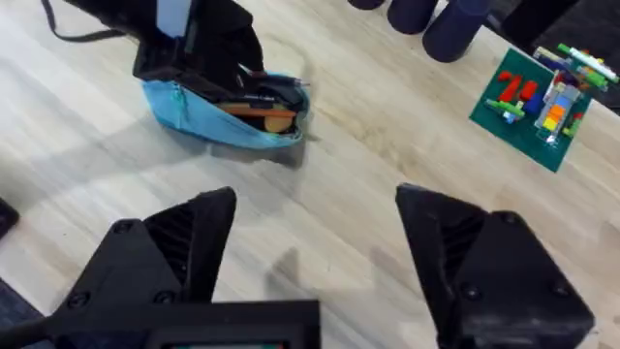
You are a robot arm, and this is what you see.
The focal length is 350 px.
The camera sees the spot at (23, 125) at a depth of 52 cm.
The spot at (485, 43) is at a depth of 61 cm.
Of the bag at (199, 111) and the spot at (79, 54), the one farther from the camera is the spot at (79, 54).
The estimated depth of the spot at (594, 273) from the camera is 53 cm.
